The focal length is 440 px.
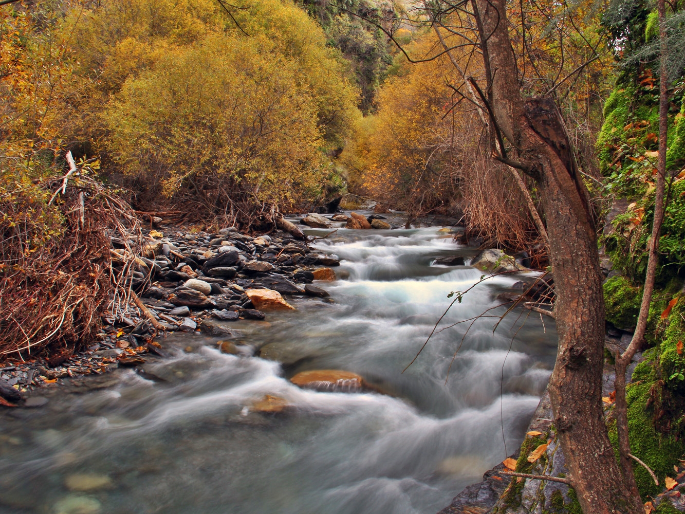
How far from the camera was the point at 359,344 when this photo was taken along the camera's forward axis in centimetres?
702

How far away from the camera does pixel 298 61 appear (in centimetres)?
2478

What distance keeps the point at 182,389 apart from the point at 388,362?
2.78 meters

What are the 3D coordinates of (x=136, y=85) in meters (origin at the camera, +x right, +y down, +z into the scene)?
(-7.39, -6.17, 15.91)

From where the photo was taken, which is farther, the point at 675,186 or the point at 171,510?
the point at 171,510

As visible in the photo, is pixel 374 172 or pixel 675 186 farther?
pixel 374 172

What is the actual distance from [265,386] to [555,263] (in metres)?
4.75

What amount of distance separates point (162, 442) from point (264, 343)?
2517mm

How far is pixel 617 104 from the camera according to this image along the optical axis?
14.5ft

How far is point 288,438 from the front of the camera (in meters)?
4.62

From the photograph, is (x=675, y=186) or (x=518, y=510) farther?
(x=675, y=186)

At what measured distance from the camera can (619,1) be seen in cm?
422

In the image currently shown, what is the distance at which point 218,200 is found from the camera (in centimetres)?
1662

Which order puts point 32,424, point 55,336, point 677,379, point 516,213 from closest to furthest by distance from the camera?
point 677,379 → point 32,424 → point 55,336 → point 516,213

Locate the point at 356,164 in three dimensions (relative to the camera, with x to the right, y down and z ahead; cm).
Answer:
(96, -620, 2974)

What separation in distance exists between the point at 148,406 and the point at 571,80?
8191 millimetres

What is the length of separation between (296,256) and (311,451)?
25.7ft

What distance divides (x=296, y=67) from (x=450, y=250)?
11327 mm

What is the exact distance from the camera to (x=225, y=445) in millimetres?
4474

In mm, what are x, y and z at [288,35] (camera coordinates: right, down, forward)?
(-3087, -12559, 25171)

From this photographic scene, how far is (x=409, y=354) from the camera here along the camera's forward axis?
6525mm

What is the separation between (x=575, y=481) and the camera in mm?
1492

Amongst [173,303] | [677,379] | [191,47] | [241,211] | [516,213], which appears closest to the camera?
[677,379]
